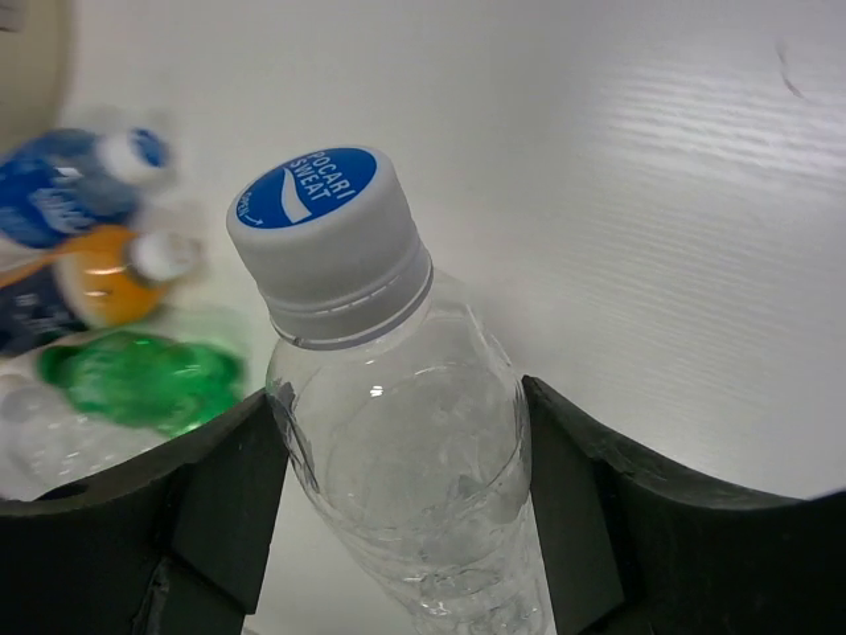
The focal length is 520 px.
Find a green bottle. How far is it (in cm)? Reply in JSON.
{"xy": [163, 384], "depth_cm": 30.9}
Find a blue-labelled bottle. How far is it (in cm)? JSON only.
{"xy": [69, 181], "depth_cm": 31.3}
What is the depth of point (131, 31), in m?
0.332
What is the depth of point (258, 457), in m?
0.113
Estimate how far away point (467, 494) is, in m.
0.137
